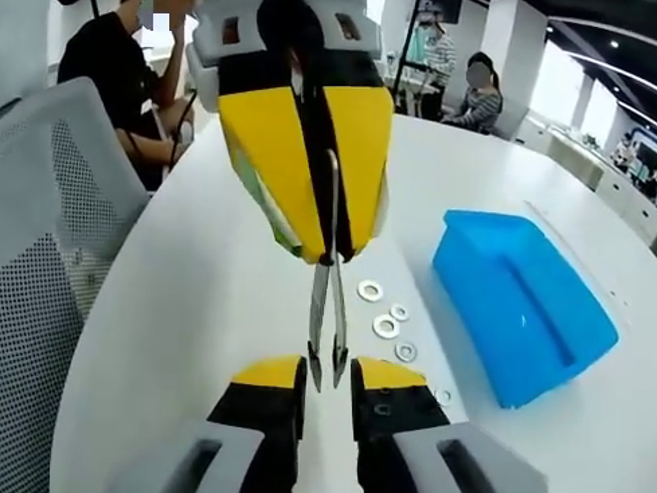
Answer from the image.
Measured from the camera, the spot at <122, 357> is 13 cm away.
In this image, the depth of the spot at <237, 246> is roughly 23 cm.
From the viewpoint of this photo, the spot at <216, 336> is 17 cm away.
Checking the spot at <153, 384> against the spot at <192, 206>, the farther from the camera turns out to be the spot at <192, 206>.
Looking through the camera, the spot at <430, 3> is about 128 cm away.
